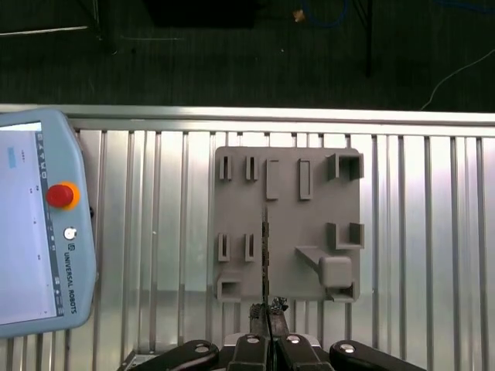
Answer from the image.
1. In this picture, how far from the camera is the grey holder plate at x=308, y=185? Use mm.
429mm
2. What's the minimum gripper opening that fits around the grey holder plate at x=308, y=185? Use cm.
19.9cm
